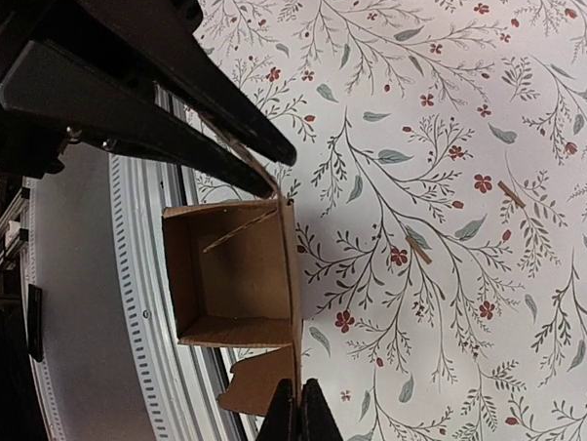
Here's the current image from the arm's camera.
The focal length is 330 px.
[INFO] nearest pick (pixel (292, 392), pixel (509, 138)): pixel (292, 392)
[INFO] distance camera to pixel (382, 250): 0.278 m
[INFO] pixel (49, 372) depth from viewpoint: 0.503 m
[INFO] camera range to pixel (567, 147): 0.216 m
